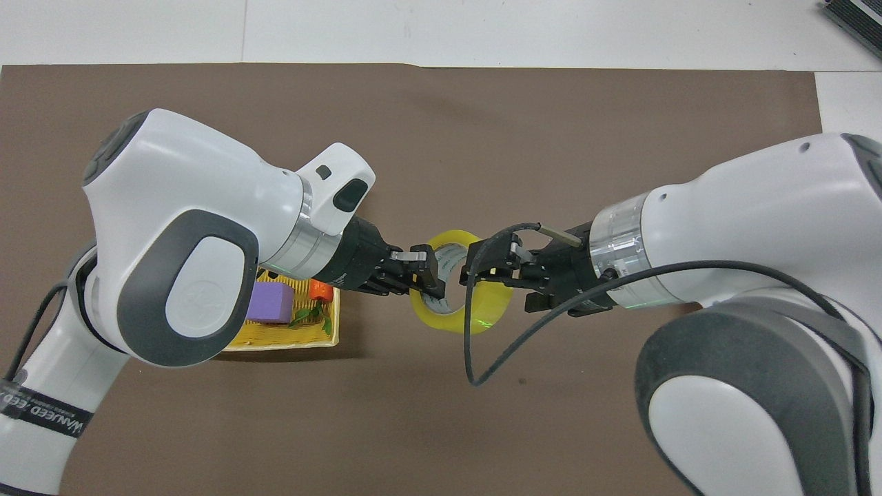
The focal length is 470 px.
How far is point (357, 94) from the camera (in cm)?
92.5
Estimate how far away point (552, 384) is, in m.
0.851
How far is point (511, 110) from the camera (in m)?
0.915
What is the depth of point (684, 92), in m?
0.930
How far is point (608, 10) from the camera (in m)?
0.962
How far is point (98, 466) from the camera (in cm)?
81.7
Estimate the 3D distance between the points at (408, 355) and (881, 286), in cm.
69.1
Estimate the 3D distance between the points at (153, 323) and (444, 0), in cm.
88.1
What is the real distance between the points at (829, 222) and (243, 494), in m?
0.903
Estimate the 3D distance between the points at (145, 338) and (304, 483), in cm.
61.9
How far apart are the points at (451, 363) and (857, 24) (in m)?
1.032
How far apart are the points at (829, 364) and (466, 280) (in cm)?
31.8
